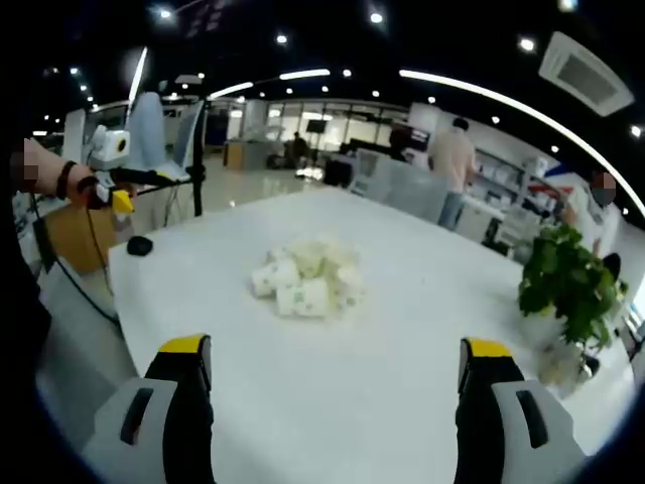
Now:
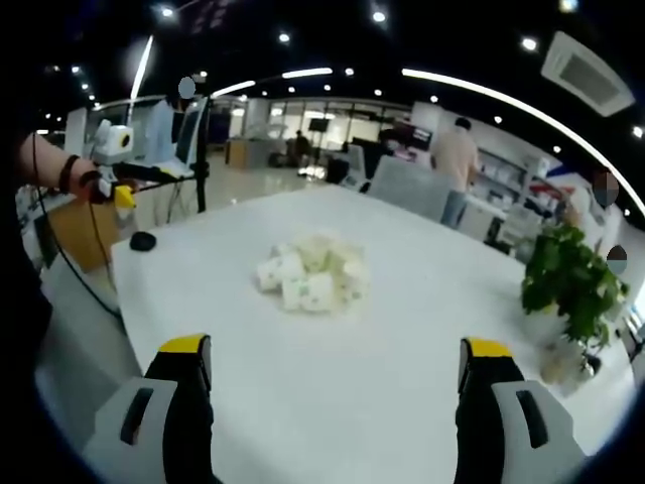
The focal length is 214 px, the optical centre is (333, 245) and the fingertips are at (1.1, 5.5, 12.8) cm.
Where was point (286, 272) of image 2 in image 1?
[281, 278]
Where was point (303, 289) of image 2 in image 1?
[297, 295]
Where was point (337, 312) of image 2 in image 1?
[331, 317]
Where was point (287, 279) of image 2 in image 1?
[282, 285]
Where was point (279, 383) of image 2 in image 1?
[274, 388]
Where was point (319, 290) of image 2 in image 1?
[314, 296]
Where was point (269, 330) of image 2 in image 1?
[264, 335]
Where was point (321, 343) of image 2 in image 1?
[316, 348]
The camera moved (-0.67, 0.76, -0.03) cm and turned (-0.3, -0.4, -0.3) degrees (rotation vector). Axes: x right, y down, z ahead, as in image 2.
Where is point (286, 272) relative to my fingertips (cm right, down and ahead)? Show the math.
In image 1: (281, 278)
Lens distortion: small
Without the rotation = (281, 278) rotated by (0.3, 0.4, 0.3) degrees = (282, 277)
Parallax in y = 277 − 272 = 5 px, too small to triangulate
Estimated depth ≈ 37.8 cm
Right of the camera ≈ -8.4 cm
Down from the camera ≈ 4.9 cm
Offset = (right, down, depth) − fingertips = (-8.4, 4.9, 37.8) − (1.1, 5.5, 12.8) = (-9.5, -0.6, 25.0) cm
If I closed now, would that point be between the fingertips? no
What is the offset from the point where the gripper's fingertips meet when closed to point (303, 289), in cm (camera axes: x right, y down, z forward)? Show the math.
In image 1: (297, 295)
Lens distortion: small
Without the rotation = (297, 295) rotated by (0.3, 0.4, 0.3) degrees = (298, 294)
Parallax in x = 298 − 303 = -5 px, too small to triangulate
Estimated depth ≈ 34.3 cm
Right of the camera ≈ -4.9 cm
Down from the camera ≈ 7.2 cm
Offset = (right, down, depth) − fingertips = (-4.9, 7.2, 34.3) − (1.1, 5.5, 12.8) = (-6.0, 1.7, 21.5) cm
If I closed now, would that point be between the fingertips? no
